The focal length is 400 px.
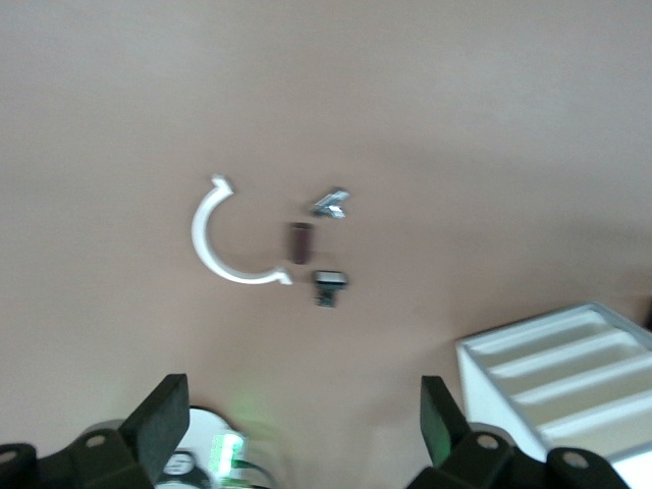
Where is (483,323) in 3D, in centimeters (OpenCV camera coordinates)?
(29.1, 14.1, 74.3)

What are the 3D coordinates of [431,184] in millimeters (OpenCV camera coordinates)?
(162, -102, 627)

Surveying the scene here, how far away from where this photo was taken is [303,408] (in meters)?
0.766

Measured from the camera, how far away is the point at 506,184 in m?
0.642

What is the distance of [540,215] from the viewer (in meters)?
0.671

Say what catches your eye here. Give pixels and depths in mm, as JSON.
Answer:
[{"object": "table", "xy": [301, 418], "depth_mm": 775}]

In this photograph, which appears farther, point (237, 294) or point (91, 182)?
point (237, 294)

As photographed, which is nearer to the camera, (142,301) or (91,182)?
(91,182)

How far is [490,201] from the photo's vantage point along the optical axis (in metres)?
0.650

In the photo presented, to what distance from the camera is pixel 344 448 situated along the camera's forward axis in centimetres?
82.1

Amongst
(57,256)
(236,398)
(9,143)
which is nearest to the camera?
(9,143)

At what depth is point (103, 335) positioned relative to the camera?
0.657m

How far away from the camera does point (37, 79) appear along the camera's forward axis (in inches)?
20.00

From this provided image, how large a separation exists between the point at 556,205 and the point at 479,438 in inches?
26.36

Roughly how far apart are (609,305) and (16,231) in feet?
3.397

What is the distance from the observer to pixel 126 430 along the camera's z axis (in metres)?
0.115

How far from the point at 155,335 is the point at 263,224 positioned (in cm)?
27.2

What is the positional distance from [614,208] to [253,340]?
2.213ft
